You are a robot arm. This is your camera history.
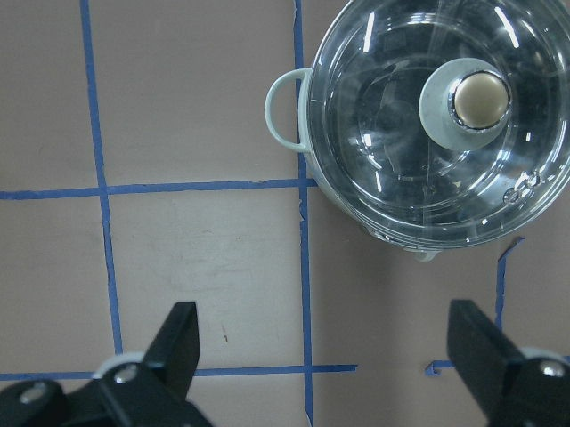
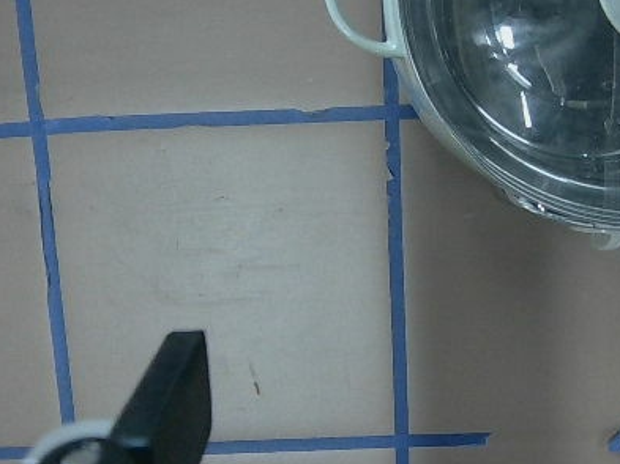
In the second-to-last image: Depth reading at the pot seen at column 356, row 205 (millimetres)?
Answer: 360 mm
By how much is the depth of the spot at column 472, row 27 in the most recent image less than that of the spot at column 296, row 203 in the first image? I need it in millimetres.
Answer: 71 mm
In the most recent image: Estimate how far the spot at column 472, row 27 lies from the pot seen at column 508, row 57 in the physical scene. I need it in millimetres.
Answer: 28 mm
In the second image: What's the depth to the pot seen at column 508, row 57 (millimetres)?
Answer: 426 mm
